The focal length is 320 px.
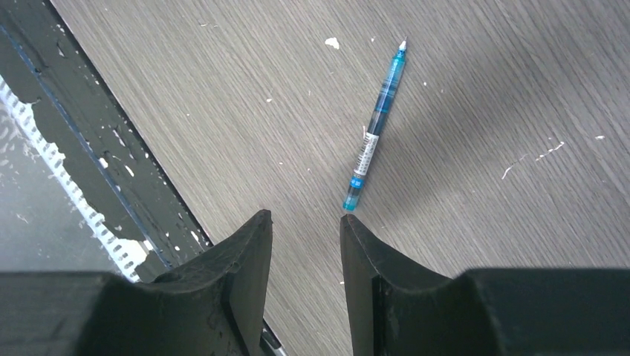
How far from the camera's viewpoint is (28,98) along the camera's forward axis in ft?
1.072

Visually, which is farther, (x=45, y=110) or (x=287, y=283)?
(x=45, y=110)

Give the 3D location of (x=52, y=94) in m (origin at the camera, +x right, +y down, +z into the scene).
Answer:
(-0.259, -0.087, 0.317)

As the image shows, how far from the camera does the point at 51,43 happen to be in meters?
0.301

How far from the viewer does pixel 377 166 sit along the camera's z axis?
0.232m

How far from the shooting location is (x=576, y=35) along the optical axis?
176mm

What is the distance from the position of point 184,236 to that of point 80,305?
0.981 ft

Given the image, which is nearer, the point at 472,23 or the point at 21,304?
the point at 21,304

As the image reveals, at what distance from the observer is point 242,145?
26.4cm

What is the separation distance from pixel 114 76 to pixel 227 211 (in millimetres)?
160

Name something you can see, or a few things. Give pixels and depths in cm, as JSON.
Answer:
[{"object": "teal pen", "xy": [376, 125], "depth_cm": 21.7}]

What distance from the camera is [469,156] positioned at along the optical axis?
0.210m

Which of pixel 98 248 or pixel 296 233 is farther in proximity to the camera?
pixel 98 248

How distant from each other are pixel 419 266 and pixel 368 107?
0.516 ft

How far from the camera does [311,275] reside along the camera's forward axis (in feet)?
0.902

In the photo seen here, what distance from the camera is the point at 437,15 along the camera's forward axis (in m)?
0.195

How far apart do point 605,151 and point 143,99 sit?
0.340 m

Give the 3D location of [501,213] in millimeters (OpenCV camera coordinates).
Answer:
(127, 21, 213)
